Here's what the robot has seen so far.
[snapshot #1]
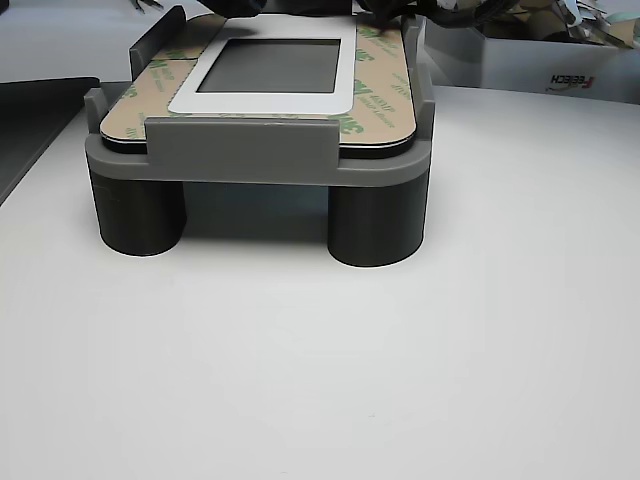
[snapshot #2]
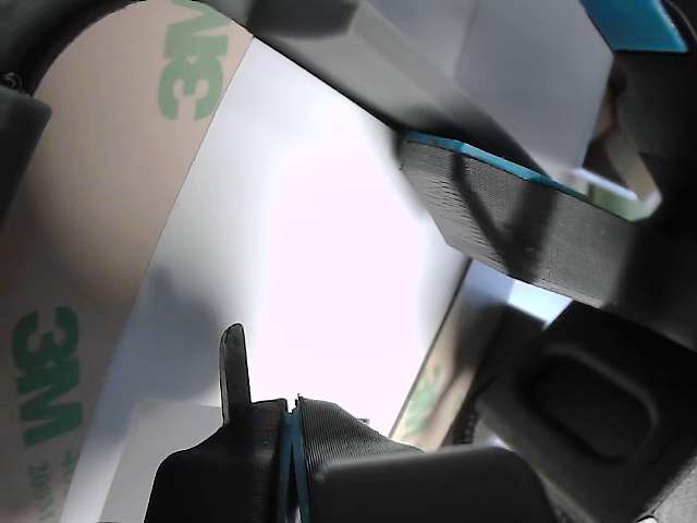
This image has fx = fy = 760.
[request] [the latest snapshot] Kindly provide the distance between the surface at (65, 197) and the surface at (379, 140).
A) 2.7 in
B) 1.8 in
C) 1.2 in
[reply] A
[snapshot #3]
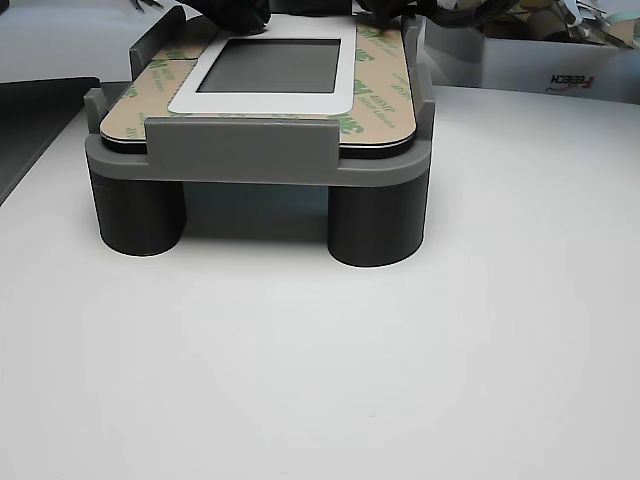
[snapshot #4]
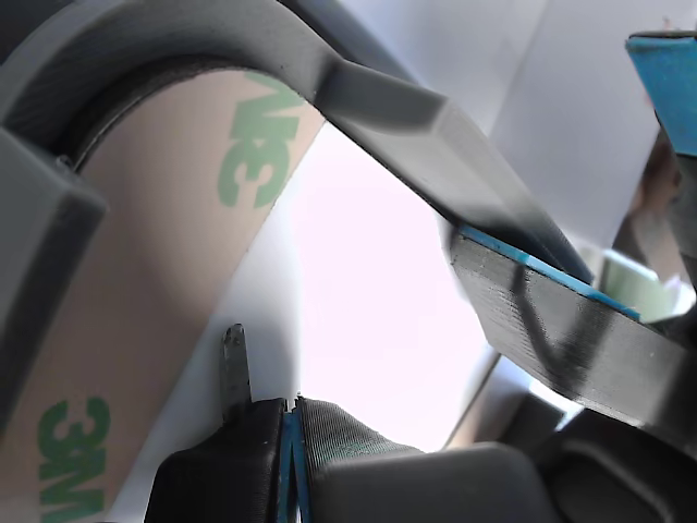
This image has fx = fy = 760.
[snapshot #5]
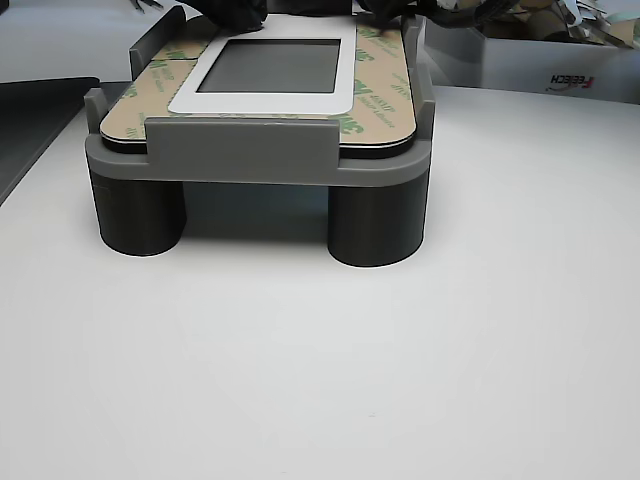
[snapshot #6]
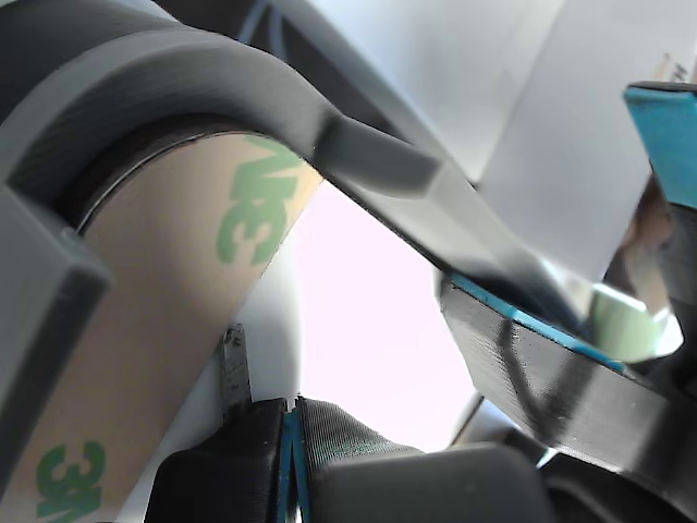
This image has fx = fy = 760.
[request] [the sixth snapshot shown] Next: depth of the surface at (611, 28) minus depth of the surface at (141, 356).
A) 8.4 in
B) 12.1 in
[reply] A
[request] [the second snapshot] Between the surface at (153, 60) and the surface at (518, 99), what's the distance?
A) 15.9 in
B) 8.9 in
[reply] B
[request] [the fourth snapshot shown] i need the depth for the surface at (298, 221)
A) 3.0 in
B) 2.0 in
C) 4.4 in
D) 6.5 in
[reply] C
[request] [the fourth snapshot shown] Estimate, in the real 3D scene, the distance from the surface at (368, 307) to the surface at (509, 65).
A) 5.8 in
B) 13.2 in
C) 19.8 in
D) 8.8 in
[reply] D
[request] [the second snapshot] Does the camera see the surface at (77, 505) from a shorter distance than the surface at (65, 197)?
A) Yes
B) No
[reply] B
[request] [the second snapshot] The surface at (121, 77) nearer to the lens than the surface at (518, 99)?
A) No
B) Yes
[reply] B
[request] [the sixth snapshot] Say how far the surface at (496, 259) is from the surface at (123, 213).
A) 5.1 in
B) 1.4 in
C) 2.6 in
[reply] C
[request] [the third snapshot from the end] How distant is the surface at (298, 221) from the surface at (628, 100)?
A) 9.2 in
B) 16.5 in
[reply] A
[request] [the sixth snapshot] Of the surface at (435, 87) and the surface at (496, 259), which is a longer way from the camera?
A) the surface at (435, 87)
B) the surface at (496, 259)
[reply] A
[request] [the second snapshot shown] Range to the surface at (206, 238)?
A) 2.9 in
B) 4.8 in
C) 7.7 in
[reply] B
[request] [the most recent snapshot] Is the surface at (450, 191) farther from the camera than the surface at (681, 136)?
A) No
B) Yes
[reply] A
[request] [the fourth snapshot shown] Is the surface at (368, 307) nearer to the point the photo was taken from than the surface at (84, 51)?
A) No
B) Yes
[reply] A
